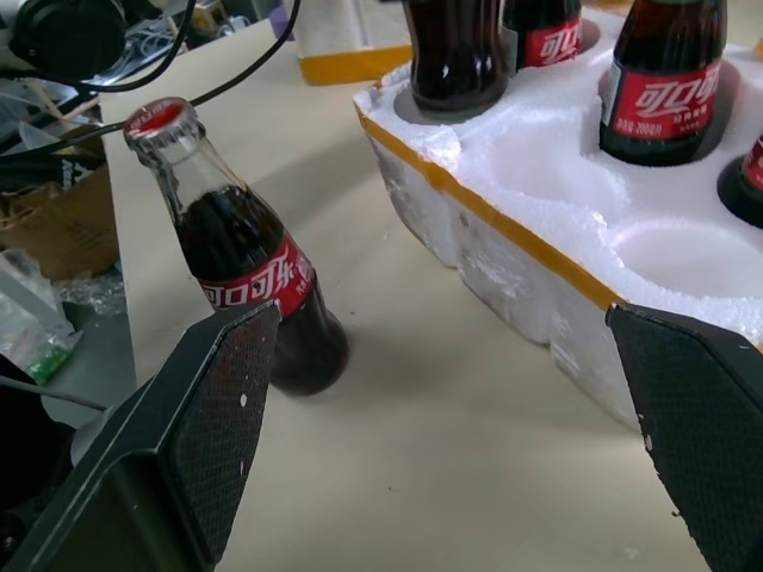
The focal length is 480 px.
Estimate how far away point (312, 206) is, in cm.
38.8
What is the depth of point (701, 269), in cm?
19.9
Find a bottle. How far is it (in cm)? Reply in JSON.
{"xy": [244, 259], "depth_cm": 20.3}
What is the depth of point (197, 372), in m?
0.067
